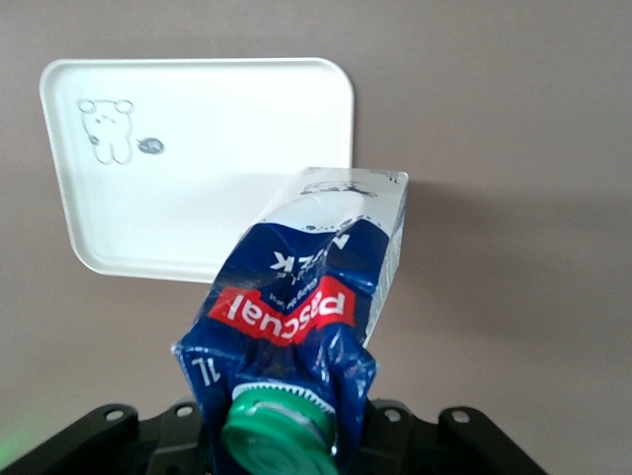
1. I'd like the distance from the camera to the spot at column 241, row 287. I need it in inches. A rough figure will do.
5
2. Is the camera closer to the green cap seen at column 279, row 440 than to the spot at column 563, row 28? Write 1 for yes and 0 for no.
1
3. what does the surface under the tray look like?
plain grey-brown flat surface
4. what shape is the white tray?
rectangle with rounded corners
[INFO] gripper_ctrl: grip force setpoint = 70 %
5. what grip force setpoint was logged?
70 %
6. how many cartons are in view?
There is one carton.
